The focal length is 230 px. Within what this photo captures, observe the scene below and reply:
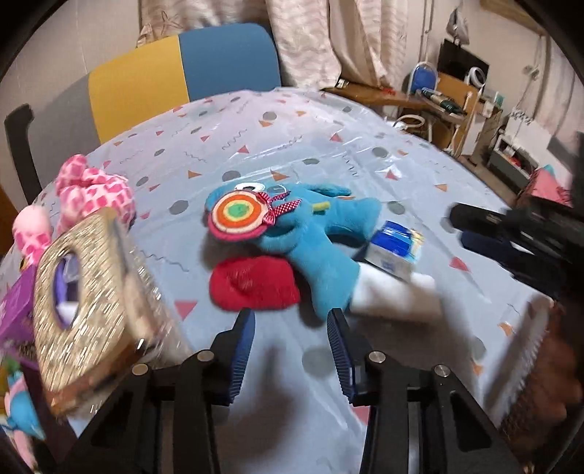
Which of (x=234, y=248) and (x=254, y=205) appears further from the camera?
(x=234, y=248)

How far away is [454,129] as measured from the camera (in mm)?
1236

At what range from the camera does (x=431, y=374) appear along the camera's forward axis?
0.063 m

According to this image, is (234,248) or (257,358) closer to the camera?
(257,358)

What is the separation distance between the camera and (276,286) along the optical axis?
0.666 feet

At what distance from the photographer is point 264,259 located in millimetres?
212

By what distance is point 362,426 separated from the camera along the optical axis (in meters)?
0.140

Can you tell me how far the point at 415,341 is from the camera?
7.33 inches

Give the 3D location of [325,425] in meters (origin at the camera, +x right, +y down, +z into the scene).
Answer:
(0.030, 0.141, 0.144)

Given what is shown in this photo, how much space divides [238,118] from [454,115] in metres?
1.477

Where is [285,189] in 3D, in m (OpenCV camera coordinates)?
(-0.004, -0.070, 0.233)

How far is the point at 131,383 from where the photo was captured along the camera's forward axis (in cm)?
5.5

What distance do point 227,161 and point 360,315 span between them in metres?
0.333

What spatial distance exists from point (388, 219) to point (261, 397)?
10.63 inches

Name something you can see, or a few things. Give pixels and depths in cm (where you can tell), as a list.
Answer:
- purple box (15, 310)
- pink spotted plush (91, 190)
- blue plush toy (314, 233): 21.6 cm
- glittery gold tissue box (84, 303)

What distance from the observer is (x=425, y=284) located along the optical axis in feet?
0.670

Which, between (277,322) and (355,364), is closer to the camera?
(355,364)
